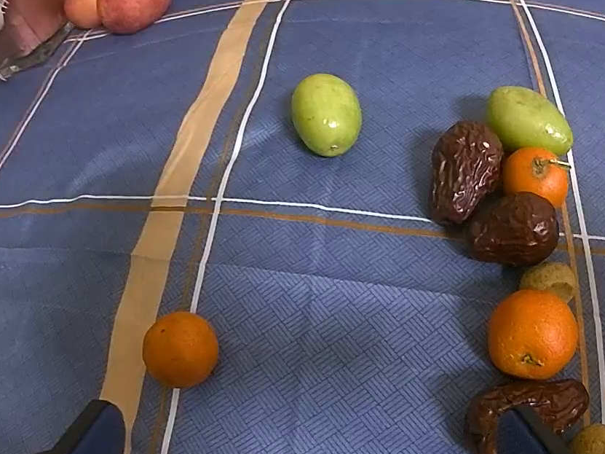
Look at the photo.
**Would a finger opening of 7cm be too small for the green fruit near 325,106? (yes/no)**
No.

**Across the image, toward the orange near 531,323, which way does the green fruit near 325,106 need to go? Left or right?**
Right.

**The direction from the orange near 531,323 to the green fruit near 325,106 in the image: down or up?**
Up.

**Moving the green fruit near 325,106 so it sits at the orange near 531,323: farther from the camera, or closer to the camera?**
Closer.

